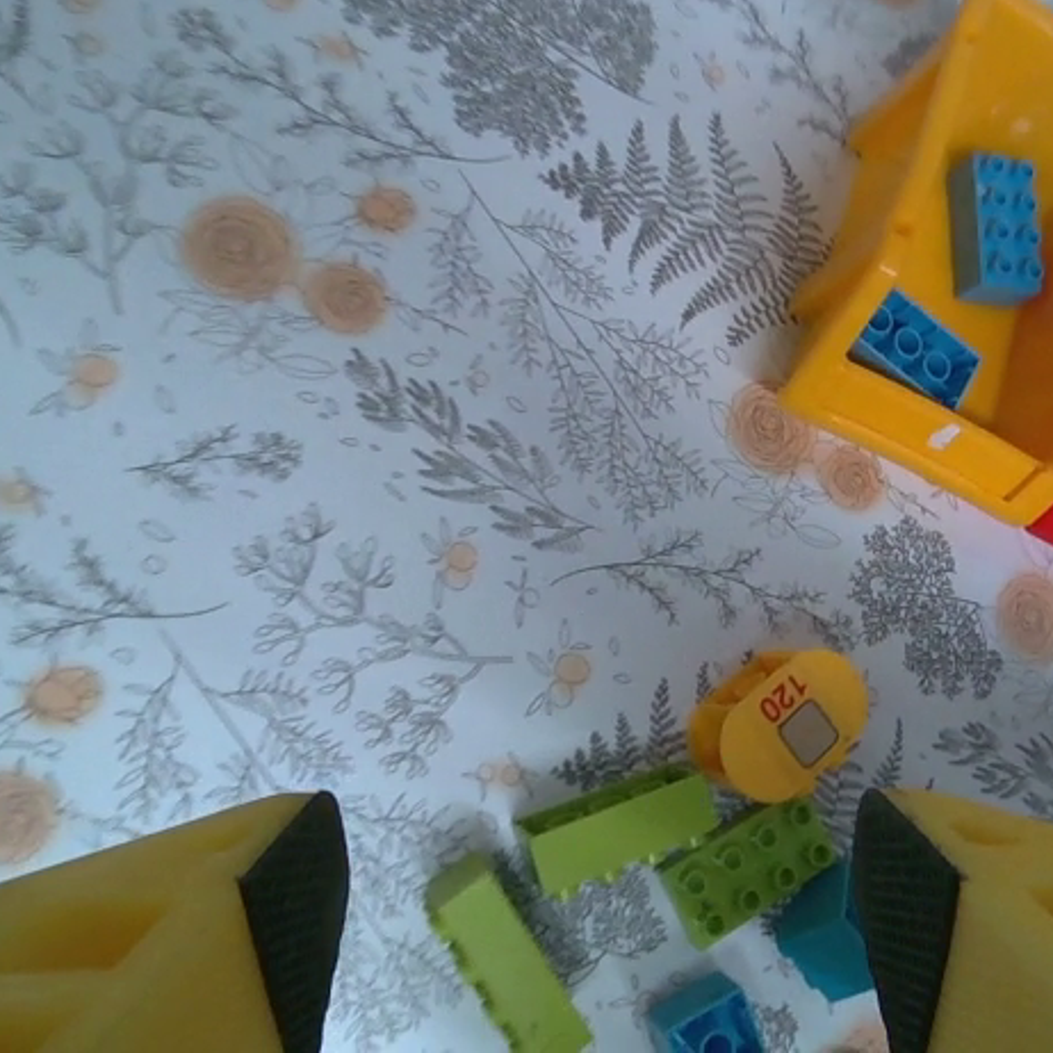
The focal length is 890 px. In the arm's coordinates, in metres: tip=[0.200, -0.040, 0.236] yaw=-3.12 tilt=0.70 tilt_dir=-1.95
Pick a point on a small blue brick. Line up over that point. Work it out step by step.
Small blue brick: at (705, 1017)
Going straight down, the gripper lands at: (395, 721)
Gap right in the image ≈ 0.105 m
Gap up in the image ≈ -0.102 m
Image right, in the arm's axes = (cos(yaw), sin(yaw)) = (cos(-3.12), sin(-3.12)) = (-1.000, -0.022)
Image up, in the arm's axes = (-sin(yaw), cos(yaw)) = (0.022, -1.000)
Move = gap right × image right + gap up × image up = 0.105 × (-1.000, -0.022) + (-0.102) × (0.022, -1.000) = (-0.107, 0.100) m
Target = tip + move = (0.200, -0.040) + (-0.107, 0.100) = (0.093, 0.060) m
Length of the move = √((-0.107)² + 0.100²) = 0.146 m
Lined up to begin with (within 0.02 m)? 0.146 ≥ 0.02, so no
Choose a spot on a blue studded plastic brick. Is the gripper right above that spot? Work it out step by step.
Blue studded plastic brick: at (990, 188)
Going straight down, the gripper lands at: (395, 721)
Gap right in the image ≈ 0.253 m
Gap up in the image ≈ 0.226 m
Image right, in the arm's axes = (cos(yaw), sin(yaw)) = (cos(-3.12), sin(-3.12)) = (-1.000, -0.022)
Image up, in the arm's axes = (-sin(yaw), cos(yaw)) = (0.022, -1.000)
Move = gap right × image right + gap up × image up = 0.253 × (-1.000, -0.022) + 0.226 × (0.022, -1.000) = (-0.248, -0.232) m
Target = tip + move = (0.200, -0.040) + (-0.248, -0.232) = (-0.048, -0.272) m
Length of the move = √((-0.248)² + (-0.232)²) = 0.340 m
Lined up (within 0.02 m)? 0.340 ≥ 0.02, so no
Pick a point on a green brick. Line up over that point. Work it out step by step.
Green brick: at (751, 864)
Going straight down, the gripper lands at: (395, 721)
Gap right in the image ≈ 0.128 m
Gap up in the image ≈ -0.054 m
Image right, in the arm's axes = (cos(yaw), sin(yaw)) = (cos(-3.12), sin(-3.12)) = (-1.000, -0.022)
Image up, in the arm's axes = (-sin(yaw), cos(yaw)) = (0.022, -1.000)
Move = gap right × image right + gap up × image up = 0.128 × (-1.000, -0.022) + (-0.054) × (0.022, -1.000) = (-0.129, 0.051) m
Target = tip + move = (0.200, -0.040) + (-0.129, 0.051) = (0.071, 0.011) m
Length of the move = √((-0.129)² + 0.051²) = 0.139 m
Lined up to begin with (within 0.02 m)? 0.139 ≥ 0.02, so no
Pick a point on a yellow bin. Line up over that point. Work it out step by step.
Yellow bin: at (1015, 83)
Going straight down, the gripper lands at: (395, 721)
Gap right in the image ≈ 0.242 m
Gap up in the image ≈ 0.254 m
Image right, in the arm's axes = (cos(yaw), sin(yaw)) = (cos(-3.12), sin(-3.12)) = (-1.000, -0.022)
Image up, in the arm's axes = (-sin(yaw), cos(yaw)) = (0.022, -1.000)
Move = gap right × image right + gap up × image up = 0.242 × (-1.000, -0.022) + 0.254 × (0.022, -1.000) = (-0.236, -0.259) m
Target = tip + move = (0.200, -0.040) + (-0.236, -0.259) = (-0.036, -0.299) m
Length of the move = √((-0.236)² + (-0.259)²) = 0.350 m
Lined up to begin with (within 0.02 m)? 0.350 ≥ 0.02, so no
